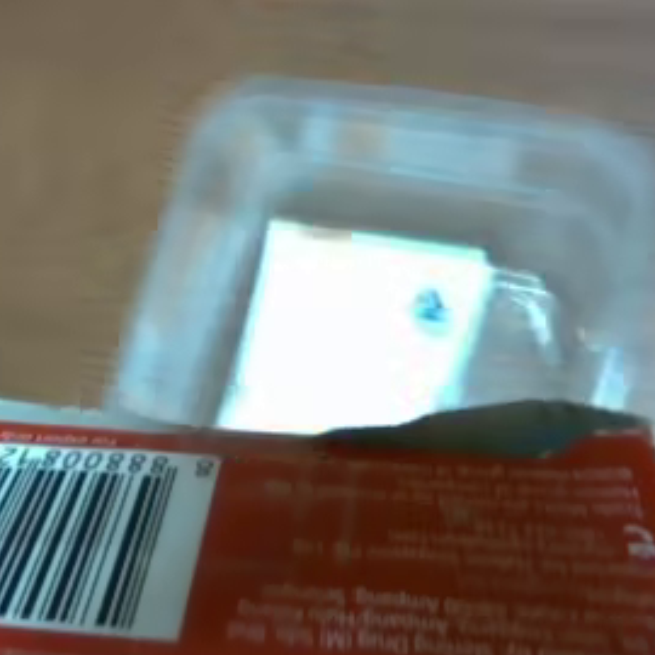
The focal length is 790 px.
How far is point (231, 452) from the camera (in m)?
0.067
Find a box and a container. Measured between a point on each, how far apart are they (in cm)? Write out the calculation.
Box: pixel (173, 648), depth ≈ 5.5 cm
Container: pixel (491, 195), depth ≈ 30.9 cm
Gap in the image plane ≈ 15.2 cm
Depth gap = 30.9 − 5.5 = 25.4 cm
Total distance = √(gap in the image plane² + depth gap²) = √(15.2² + 25.4²) = 29.6 cm
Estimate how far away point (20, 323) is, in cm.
36.8
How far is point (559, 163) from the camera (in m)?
0.303
